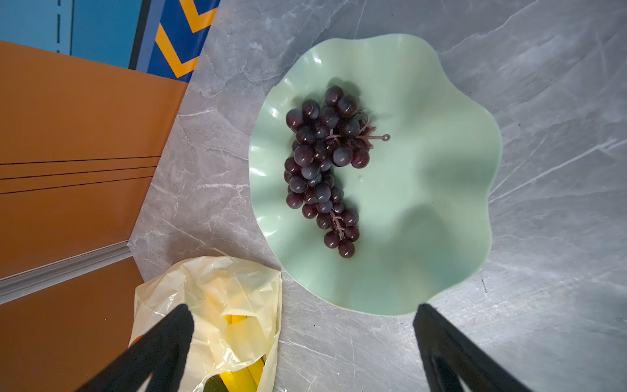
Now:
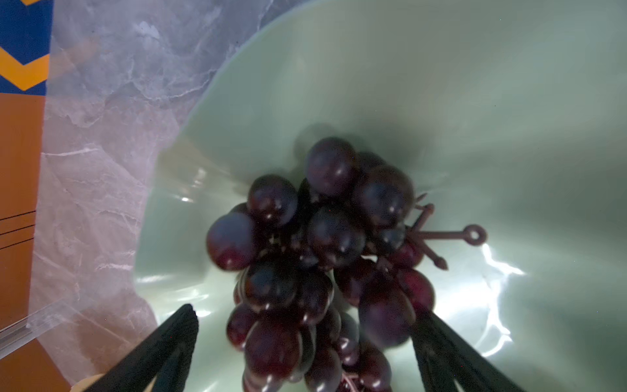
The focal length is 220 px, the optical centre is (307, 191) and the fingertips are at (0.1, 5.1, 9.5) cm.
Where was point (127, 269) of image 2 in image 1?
[215, 187]
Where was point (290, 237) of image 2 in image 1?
[315, 124]
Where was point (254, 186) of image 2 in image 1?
[304, 103]
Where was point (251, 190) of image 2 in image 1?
[302, 105]
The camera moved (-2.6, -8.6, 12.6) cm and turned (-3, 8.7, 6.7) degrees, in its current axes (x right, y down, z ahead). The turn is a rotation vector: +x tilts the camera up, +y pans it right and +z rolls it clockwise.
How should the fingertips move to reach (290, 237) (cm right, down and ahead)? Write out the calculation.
In image 1: (315, 124)
Lens distortion: small, but non-square pixels can throw off triangulation
Depth ≈ 8.0 cm
Right of the camera = (x - centre x) × depth / focal length = (290 - 307) × 8.0 / 220 = -0.6 cm
Down from the camera = (y - centre y) × depth / focal length = (237 - 191) × 8.0 / 220 = 1.7 cm
From the fingertips = (right, down, depth) - fingertips = (-0.6, 1.7, 8.0) - (0.1, 5.1, 9.5) = (-0.7, -3.4, -1.5) cm
Between the fingers? no
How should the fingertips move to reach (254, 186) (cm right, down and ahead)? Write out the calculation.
In image 1: (304, 103)
Lens distortion: small, but non-square pixels can throw off triangulation
Depth ≈ 7.7 cm
Right of the camera = (x - centre x) × depth / focal length = (254 - 307) × 7.7 / 220 = -1.9 cm
Down from the camera = (y - centre y) × depth / focal length = (186 - 191) × 7.7 / 220 = -0.2 cm
From the fingertips = (right, down, depth) - fingertips = (-1.9, -0.2, 7.7) - (0.1, 5.1, 9.5) = (-2.0, -5.3, -1.8) cm
Between the fingers? no
